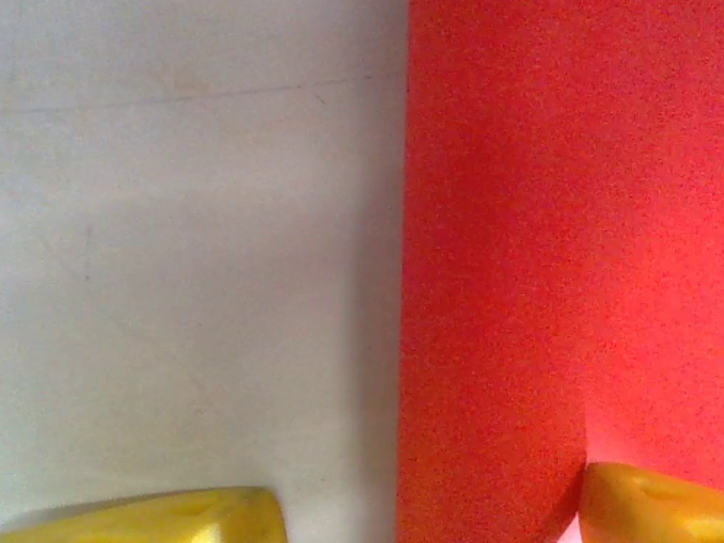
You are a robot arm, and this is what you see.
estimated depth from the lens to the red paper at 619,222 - 7.7 cm
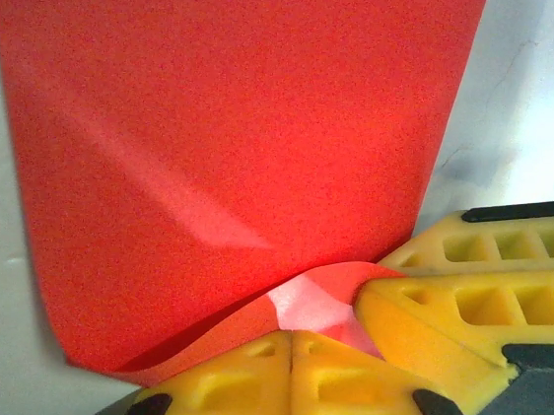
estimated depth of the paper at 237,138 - 6.2 cm
